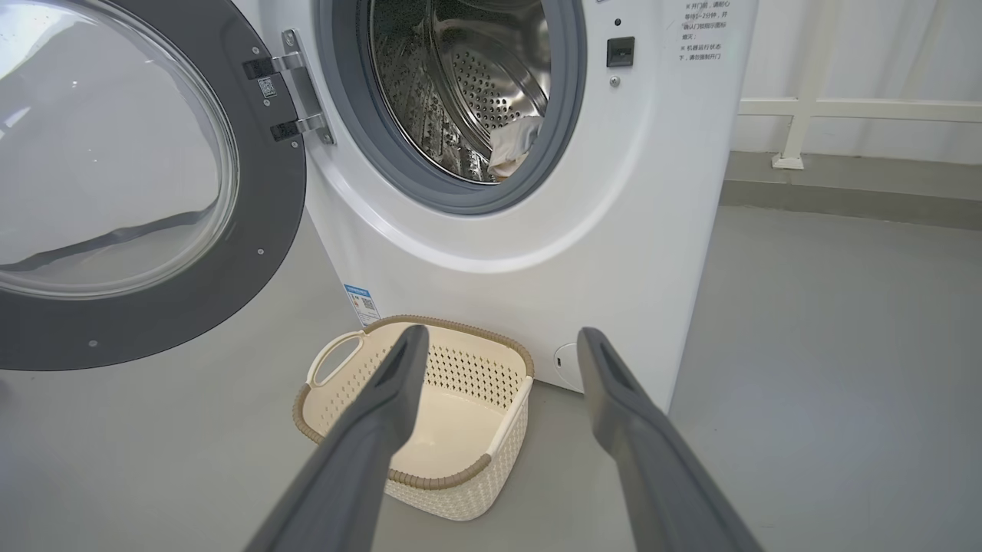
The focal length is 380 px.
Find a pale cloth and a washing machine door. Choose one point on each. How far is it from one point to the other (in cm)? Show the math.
Pale cloth: at (512, 145), depth ≈ 51.9 cm
Washing machine door: at (260, 254), depth ≈ 46.8 cm
Offset in the image plane ≈ 35.3 cm
Depth offset = 51.9 - 46.8 = 5.1 cm
Total distance = √(offset in the image plane² + depth offset²) = √(35.3² + 5.1²) = 35.7 cm
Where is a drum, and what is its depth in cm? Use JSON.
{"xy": [491, 76], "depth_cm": 63.7}
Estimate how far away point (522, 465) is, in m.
0.466
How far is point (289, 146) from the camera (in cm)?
46.4
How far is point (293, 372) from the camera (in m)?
0.675
